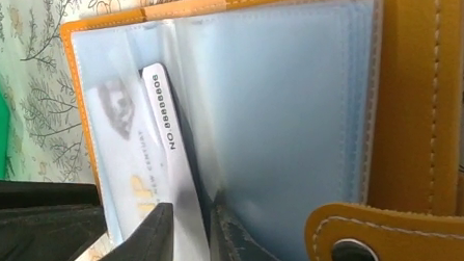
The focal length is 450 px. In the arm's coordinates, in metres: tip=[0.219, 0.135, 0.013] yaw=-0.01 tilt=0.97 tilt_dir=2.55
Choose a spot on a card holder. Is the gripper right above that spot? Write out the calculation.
Card holder: at (441, 225)
Going straight down, the gripper lands at: (191, 213)
Error right in the image ≈ 0.078 m
Error up in the image ≈ 0.036 m (measured in the arm's xy plane; from this camera angle, the point appears below the landing spot)
Image right, in the arm's axes = (cos(yaw), sin(yaw)) = (cos(-0.01), sin(-0.01)) = (1.000, -0.010)
Image up, in the arm's axes = (-sin(yaw), cos(yaw)) = (0.010, 1.000)
Move = error right · image right + error up · image up = 0.078 · (1.000, -0.010) + 0.036 · (0.010, 1.000) = (0.078, 0.035) m
Goal = tip + move = (0.219, 0.135) + (0.078, 0.035) = (0.297, 0.170) m
Distance to move = √(0.078² + 0.035²) = 0.085 m
Lined up (within 0.02 m)? 0.085 ≥ 0.02, so no
